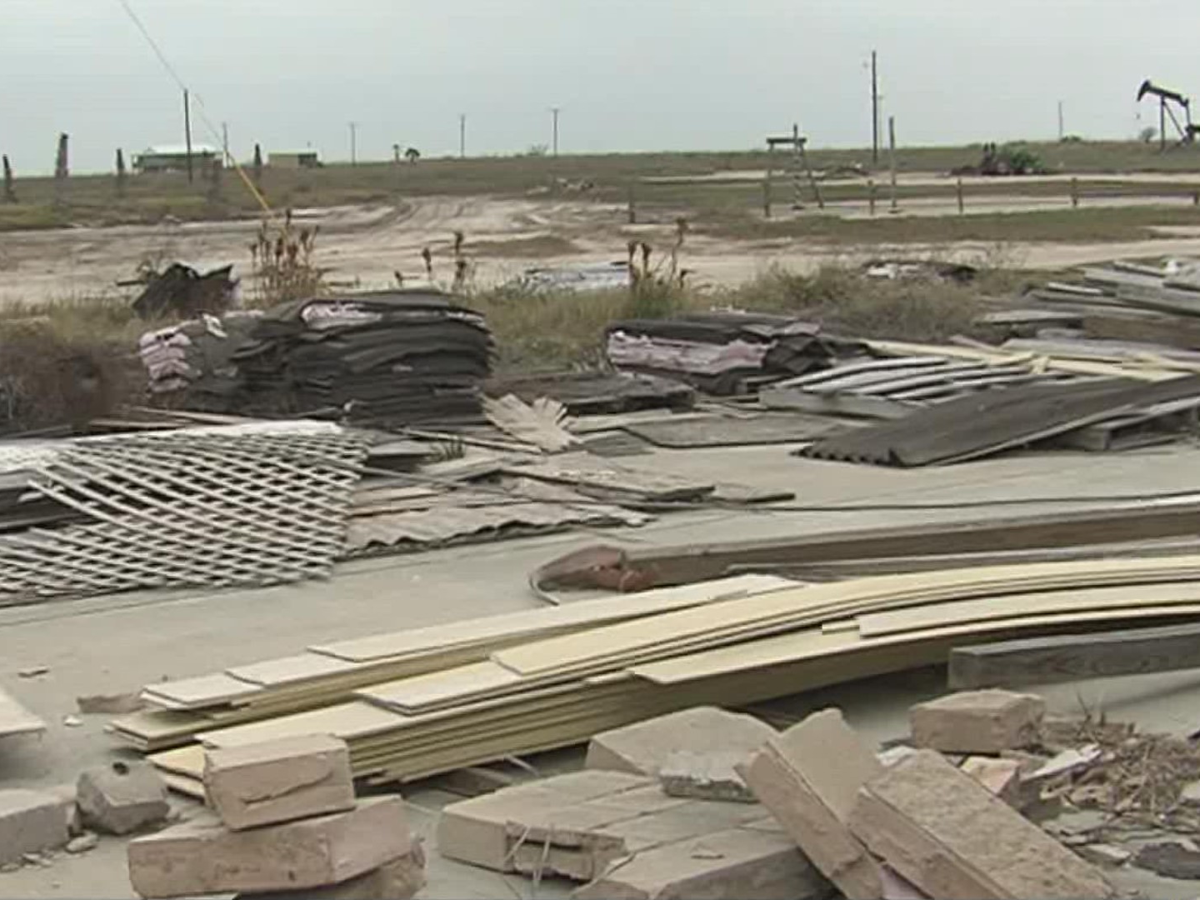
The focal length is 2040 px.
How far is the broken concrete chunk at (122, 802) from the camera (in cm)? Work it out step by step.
Endpoints: (75, 798), (169, 798)
Real span ≈ 26.6 cm
Apparent span = 169 - 75 = 94 px
Depth = focal length × real span / apparent span = 2040 × 26.6 / 94 = 577.3 cm
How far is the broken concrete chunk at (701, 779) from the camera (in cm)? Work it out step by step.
Endpoints: (657, 778), (745, 779)
Real span ≈ 24.0 cm
Apparent span = √((745 - 657)² + (779 - 778)²) = 88 px
Depth = focal length × real span / apparent span = 2040 × 24.0 / 88 = 556.4 cm
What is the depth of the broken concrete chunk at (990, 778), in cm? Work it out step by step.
Endpoints: (968, 757), (1018, 794)
Real span ≈ 16.6 cm
Apparent span = √((1018 - 968)² + (794 - 757)²) = 62 px
Depth = focal length × real span / apparent span = 2040 × 16.6 / 62 = 546.2 cm
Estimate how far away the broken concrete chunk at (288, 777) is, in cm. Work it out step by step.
Endpoints: (204, 794), (353, 771)
Real span ≈ 36.1 cm
Apparent span = √((353 - 204)² + (794 - 771)²) = 151 px
Depth = focal length × real span / apparent span = 2040 × 36.1 / 151 = 487.7 cm
